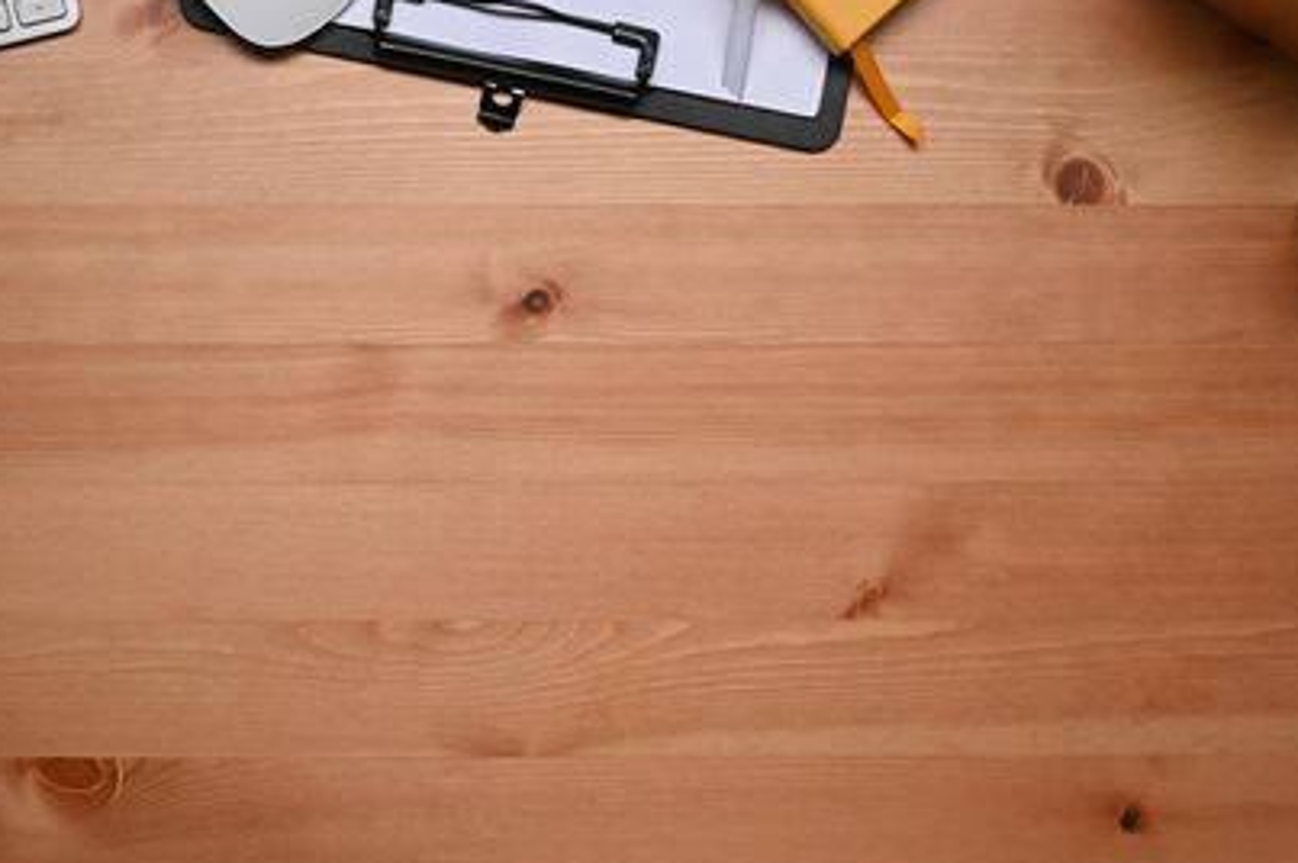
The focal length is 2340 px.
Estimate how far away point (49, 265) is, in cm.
77.4
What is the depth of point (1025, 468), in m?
0.78
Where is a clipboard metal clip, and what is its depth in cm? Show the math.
Position in the image: (513, 69)
Edge pixels: (375, 27), (652, 82)
Size in pixels = sqrt((652 - 375)**2 + (82 - 27)**2) = 282 px
True size ~ 9.3 cm
Depth = focal length * true size / size in pixels = 2340 * 9.3 / 282 = 77.2 cm
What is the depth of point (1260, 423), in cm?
78.3
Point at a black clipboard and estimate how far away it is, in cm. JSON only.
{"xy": [562, 82], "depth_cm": 76.7}
